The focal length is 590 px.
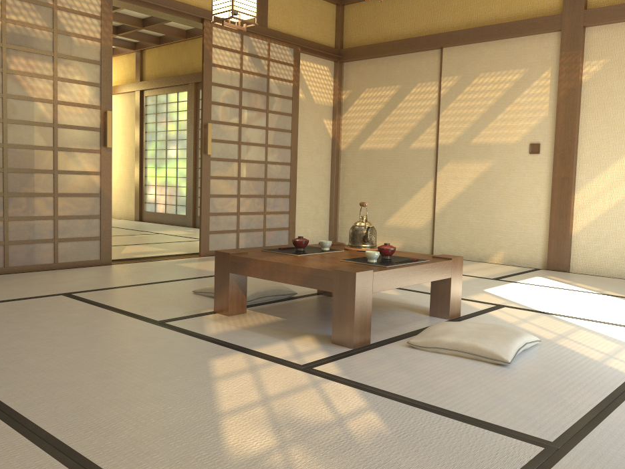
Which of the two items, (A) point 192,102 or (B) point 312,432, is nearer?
(B) point 312,432

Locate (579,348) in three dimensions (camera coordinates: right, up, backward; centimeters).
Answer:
(127, -54, -279)

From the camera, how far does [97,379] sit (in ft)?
7.21

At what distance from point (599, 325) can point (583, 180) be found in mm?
2467

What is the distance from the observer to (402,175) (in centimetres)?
672

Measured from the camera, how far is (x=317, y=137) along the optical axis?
7.07 meters

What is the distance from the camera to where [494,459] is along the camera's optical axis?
1626 millimetres

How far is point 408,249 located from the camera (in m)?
6.71

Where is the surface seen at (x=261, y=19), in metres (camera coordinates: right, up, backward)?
(-0.53, 2.25, -6.21)

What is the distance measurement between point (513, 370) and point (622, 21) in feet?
13.2

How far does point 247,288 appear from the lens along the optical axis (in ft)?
12.1

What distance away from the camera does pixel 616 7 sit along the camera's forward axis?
5.05 meters

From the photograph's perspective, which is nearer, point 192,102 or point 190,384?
point 190,384

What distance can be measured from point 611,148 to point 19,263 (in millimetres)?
5014

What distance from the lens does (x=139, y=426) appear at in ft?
5.86

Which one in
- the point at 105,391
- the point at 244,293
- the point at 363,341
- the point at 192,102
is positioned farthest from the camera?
the point at 192,102

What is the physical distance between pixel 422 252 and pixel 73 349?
15.1ft

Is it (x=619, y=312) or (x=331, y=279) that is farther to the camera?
(x=619, y=312)

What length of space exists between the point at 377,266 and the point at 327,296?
1.03 m

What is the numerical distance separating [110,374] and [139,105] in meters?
8.62

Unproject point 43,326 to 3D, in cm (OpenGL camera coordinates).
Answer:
(-132, -45, -293)

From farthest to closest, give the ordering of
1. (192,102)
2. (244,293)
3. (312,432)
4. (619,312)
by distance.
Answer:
1. (192,102)
2. (619,312)
3. (244,293)
4. (312,432)

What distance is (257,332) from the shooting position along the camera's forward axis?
2.94m
